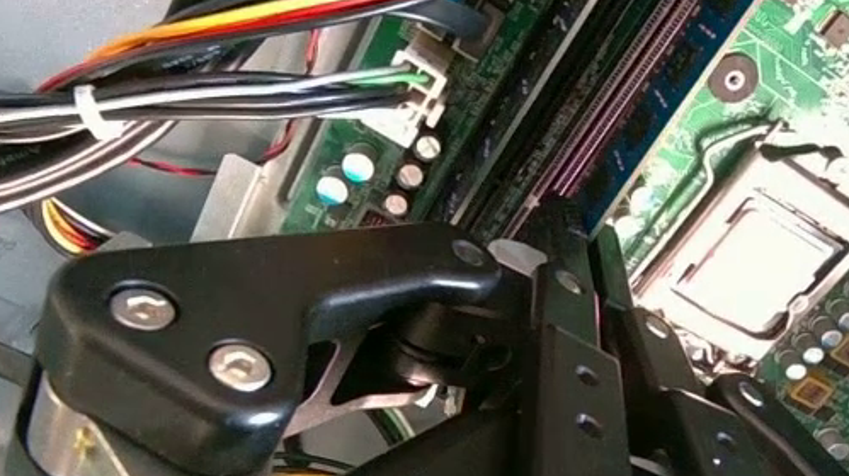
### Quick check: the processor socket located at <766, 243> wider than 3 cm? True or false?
true

